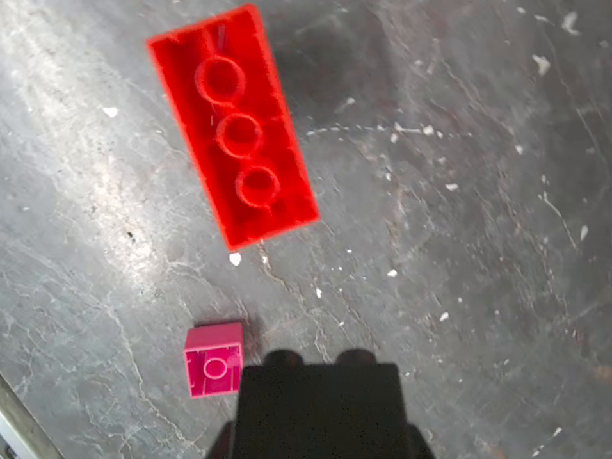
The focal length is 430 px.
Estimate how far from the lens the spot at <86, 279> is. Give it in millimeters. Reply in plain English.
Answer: From the lens, the spot at <86, 279> is about 247 millimeters away.
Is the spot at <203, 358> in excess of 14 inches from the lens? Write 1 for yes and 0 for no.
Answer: 0
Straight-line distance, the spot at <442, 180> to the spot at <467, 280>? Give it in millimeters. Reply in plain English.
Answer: Going straight from the spot at <442, 180> to the spot at <467, 280> covers 68 millimeters.
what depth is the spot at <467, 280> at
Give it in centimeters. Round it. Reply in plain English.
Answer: The camera is separated from the spot at <467, 280> by 28 centimeters.
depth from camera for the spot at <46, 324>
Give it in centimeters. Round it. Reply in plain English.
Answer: The spot at <46, 324> appears at a camera distance of 26 centimeters.
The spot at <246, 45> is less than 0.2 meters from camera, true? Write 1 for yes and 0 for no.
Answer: 1
